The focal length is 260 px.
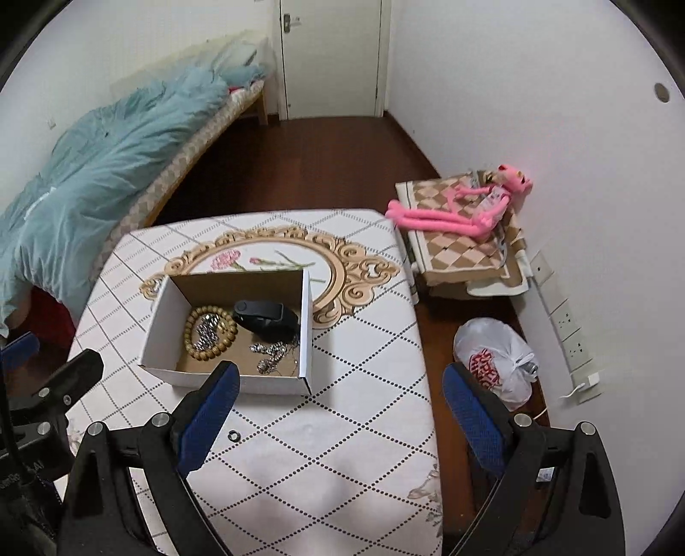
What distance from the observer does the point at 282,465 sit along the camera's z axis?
0.222 metres

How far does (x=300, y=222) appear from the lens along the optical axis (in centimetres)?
43.2

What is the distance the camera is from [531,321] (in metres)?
0.663

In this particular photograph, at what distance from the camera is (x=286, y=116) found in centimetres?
196.2

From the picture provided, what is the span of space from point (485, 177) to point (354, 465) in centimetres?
94.0

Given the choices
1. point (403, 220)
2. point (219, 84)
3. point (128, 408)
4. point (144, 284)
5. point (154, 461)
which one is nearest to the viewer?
point (154, 461)

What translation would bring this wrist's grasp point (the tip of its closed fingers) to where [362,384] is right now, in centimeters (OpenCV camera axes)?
(2.3, 6.6, 14.8)

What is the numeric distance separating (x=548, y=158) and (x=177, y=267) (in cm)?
90.9

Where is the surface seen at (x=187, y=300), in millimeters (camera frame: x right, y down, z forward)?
(-206, 13, 315)

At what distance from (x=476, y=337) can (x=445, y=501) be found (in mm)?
478

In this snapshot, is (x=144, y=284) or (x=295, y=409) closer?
(x=295, y=409)

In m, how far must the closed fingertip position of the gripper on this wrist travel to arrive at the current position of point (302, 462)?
0.173

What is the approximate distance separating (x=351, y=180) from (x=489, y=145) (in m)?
0.763

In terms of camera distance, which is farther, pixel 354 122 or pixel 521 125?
pixel 354 122

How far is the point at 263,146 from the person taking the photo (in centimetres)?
163.1

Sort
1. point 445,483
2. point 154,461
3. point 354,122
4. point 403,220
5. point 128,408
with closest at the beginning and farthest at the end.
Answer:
point 154,461 < point 128,408 < point 445,483 < point 403,220 < point 354,122

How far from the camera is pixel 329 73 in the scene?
164.5cm

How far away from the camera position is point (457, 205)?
2.687 ft

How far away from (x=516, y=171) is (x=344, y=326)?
703 millimetres

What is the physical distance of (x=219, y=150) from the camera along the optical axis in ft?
5.375

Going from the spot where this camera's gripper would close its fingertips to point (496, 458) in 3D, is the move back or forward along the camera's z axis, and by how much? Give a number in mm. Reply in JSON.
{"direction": "back", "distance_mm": 71}

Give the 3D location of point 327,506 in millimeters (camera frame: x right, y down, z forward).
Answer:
(-13, 214, 198)

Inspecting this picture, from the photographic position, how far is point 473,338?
2.190 feet

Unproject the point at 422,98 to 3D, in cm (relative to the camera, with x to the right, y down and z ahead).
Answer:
(48.9, -115.4, 121.7)

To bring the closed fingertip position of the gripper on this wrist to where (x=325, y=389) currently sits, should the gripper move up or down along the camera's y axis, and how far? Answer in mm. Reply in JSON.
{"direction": "down", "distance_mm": 71}

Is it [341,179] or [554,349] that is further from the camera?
[341,179]

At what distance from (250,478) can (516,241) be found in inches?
33.76
